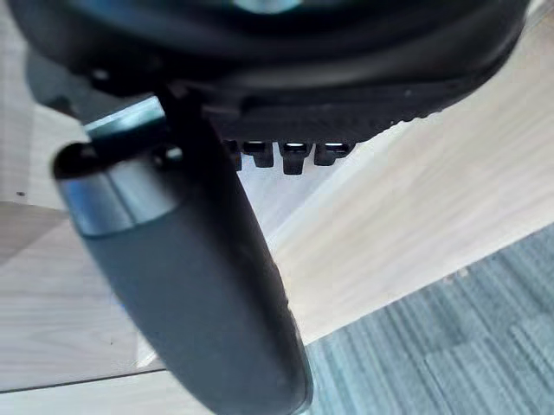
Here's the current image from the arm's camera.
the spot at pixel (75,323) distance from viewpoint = 491 mm.
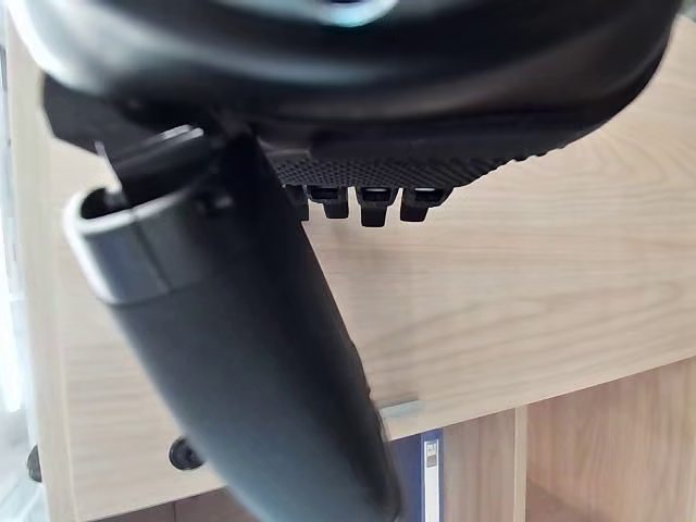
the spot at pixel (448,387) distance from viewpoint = 291 mm.
